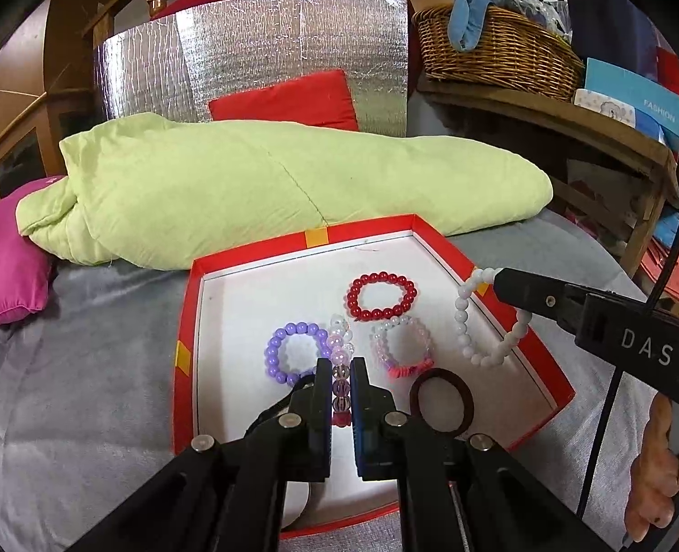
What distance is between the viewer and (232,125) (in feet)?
0.98

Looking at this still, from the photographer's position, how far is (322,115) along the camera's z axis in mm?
697

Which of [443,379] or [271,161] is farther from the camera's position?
[271,161]

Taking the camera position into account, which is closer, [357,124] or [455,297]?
[455,297]

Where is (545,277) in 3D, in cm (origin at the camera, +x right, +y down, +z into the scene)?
(10.0, -0.1, 10.9)

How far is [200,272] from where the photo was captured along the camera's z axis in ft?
0.92

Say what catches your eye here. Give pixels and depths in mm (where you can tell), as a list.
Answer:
- white bead bracelet (466, 328)
- red tray (190, 311): 230 mm
- blue box (632, 99)
- purple bracelet (291, 353)
- pink-and-clear bead bracelet (340, 346)

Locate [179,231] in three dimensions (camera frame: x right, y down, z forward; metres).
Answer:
(-0.175, -0.051, 0.269)

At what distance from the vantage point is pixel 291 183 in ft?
0.95

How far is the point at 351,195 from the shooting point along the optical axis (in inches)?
12.23

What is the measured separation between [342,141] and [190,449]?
337 mm

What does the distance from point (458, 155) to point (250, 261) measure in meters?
0.33

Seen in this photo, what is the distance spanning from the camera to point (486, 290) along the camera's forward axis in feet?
0.75

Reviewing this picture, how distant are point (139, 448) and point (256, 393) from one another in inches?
4.46

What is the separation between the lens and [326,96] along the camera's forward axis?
688mm

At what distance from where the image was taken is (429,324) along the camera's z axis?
22.7 cm

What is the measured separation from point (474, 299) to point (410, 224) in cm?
12.9

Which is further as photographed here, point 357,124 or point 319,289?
point 357,124
